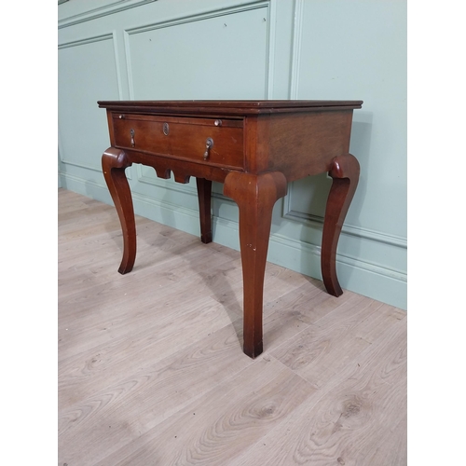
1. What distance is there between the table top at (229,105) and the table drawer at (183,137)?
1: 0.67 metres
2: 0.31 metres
2
